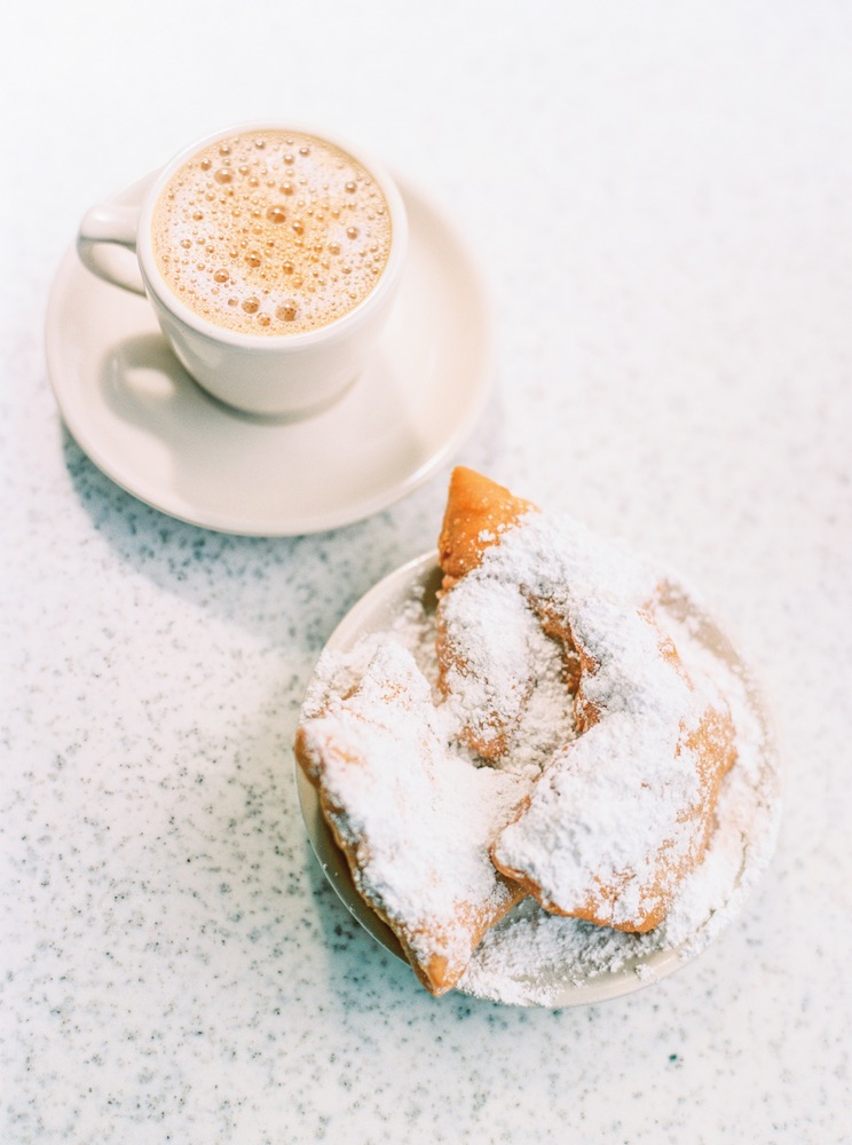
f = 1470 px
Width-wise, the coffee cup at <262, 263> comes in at 9 cm.
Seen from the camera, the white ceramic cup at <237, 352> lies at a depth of 44 cm.
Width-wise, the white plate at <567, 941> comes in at 15 cm.
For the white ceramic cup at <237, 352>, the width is 9 cm.
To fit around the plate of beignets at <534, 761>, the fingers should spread 17 cm.
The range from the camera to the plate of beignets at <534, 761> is 46 cm.
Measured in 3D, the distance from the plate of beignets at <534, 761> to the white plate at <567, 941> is 6 cm.
